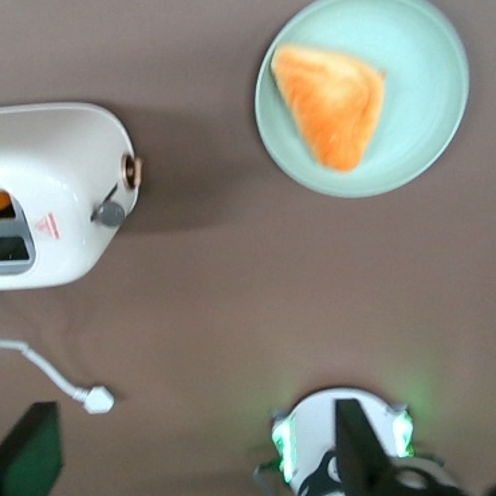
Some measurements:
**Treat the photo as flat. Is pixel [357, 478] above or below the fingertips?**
Pixel [357, 478] appears below the fingertips in the photo.

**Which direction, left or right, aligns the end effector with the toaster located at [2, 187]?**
Left, judging by the image.

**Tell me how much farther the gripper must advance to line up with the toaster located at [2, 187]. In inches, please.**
10.5 in or so.

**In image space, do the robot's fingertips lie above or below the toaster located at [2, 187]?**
The robot's fingertips appear below the toaster located at [2, 187] in the 2D image.

